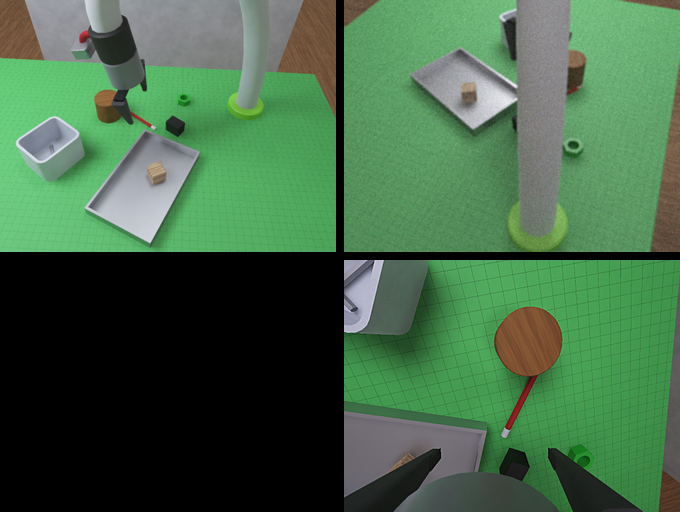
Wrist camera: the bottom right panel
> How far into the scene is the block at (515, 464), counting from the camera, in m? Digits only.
0.21
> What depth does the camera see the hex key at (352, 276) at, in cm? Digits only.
16
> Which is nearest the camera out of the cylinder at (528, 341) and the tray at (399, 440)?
cylinder
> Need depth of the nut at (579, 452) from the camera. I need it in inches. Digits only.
10
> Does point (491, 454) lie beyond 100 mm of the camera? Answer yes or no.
Yes
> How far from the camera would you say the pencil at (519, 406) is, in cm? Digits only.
22
